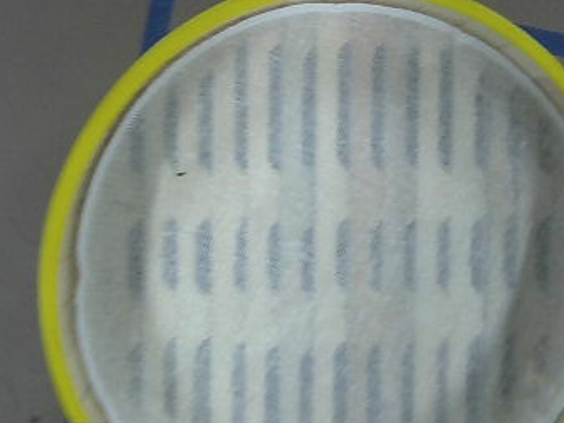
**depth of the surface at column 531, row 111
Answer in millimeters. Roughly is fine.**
approximately 301 mm

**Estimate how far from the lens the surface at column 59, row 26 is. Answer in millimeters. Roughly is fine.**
approximately 297 mm

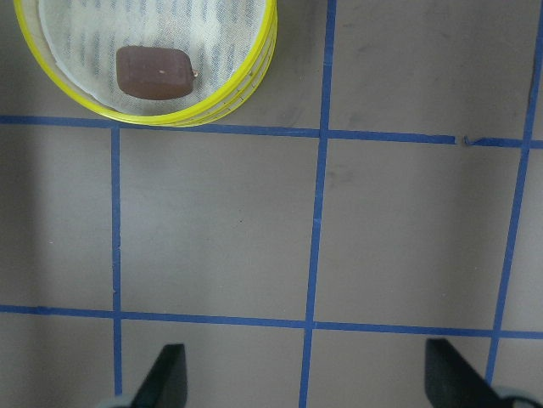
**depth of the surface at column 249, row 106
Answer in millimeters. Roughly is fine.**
approximately 452 mm

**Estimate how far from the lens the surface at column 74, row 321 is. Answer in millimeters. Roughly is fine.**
approximately 502 mm

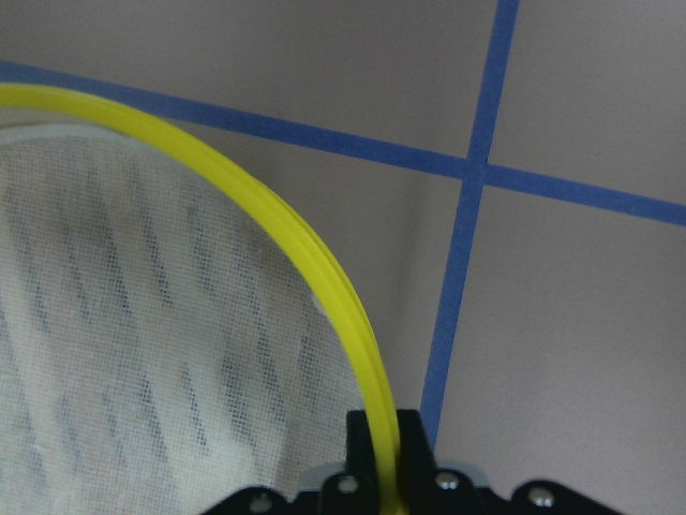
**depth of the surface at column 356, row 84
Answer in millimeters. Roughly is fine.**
approximately 227 mm

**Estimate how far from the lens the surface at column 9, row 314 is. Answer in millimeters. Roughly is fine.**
approximately 189 mm

